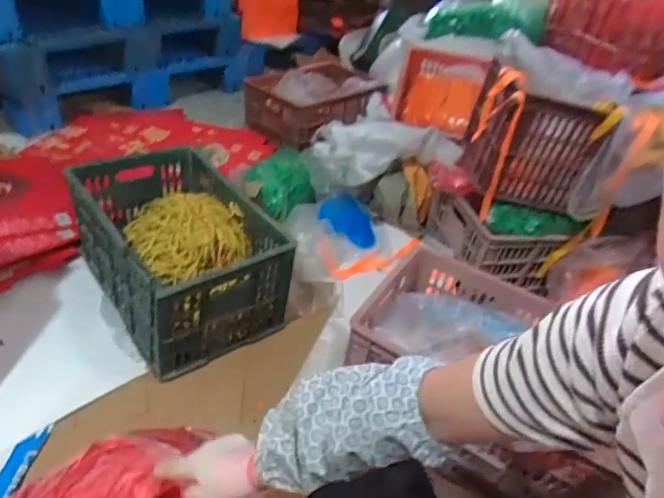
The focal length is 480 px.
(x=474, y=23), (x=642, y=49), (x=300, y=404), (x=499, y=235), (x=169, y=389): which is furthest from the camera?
(x=474, y=23)

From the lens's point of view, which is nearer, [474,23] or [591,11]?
[591,11]

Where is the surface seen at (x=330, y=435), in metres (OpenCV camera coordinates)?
(-0.002, 0.189, 0.486)

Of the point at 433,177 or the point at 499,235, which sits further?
the point at 433,177

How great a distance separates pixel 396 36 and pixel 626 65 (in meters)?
0.963

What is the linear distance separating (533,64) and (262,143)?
907 mm

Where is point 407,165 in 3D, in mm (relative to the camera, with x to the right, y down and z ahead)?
(225, -248, 1421)

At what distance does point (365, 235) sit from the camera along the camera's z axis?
141.5cm

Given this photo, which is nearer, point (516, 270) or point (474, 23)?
point (516, 270)

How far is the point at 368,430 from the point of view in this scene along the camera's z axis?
46.1cm

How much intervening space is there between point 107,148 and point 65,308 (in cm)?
73.3

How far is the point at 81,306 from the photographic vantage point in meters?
1.080

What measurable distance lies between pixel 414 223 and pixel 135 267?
2.559 ft

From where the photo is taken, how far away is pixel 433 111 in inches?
60.56

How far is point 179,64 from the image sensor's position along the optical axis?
84.31 inches

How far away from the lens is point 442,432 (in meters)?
0.439

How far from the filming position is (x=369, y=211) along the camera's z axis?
1.418 meters

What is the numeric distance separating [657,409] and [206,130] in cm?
161.6

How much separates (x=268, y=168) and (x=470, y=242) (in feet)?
1.934

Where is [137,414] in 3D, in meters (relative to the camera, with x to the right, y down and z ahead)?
(-0.355, 0.303, 0.875)

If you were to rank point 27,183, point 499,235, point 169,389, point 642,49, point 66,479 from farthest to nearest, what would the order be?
point 642,49
point 27,183
point 499,235
point 169,389
point 66,479

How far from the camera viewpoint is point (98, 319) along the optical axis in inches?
41.15

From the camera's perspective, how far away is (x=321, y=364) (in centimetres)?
105.8
